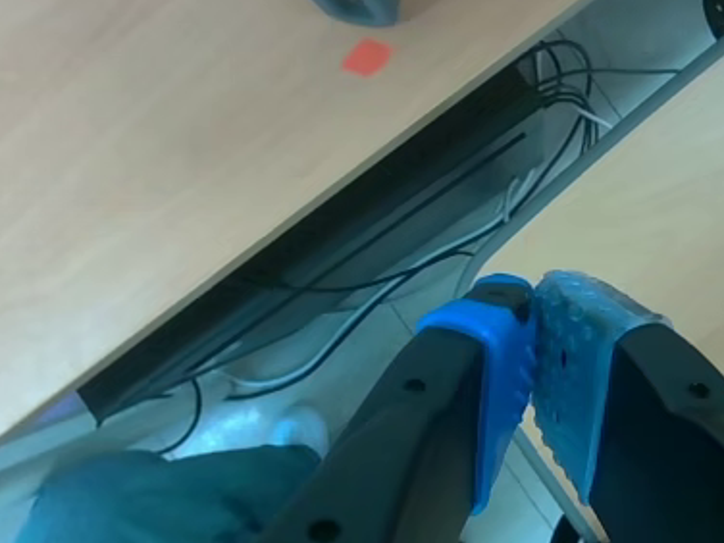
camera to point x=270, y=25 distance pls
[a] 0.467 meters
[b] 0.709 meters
a
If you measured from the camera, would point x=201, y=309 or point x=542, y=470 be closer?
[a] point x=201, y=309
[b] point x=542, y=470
b
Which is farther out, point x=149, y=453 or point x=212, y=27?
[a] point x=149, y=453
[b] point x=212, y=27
a
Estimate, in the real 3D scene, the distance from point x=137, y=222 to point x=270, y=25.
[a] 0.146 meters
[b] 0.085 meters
a
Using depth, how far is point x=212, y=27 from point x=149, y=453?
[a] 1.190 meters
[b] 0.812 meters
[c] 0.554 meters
c
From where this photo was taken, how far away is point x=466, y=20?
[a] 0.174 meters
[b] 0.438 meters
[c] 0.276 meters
b
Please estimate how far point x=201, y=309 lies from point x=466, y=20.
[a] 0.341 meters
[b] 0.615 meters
a
